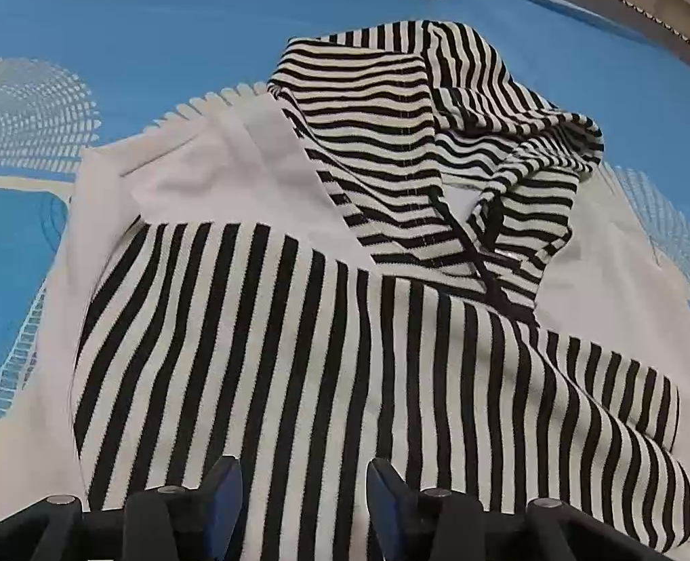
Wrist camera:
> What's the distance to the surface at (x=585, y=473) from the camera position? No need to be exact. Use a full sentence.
The distance from the camera to the surface at (x=585, y=473) is 246mm.
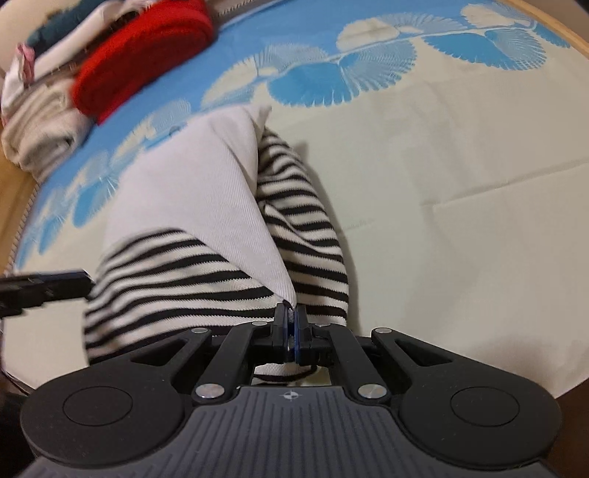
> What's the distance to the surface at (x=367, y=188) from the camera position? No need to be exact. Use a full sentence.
The distance from the camera to the surface at (x=367, y=188) is 260mm.
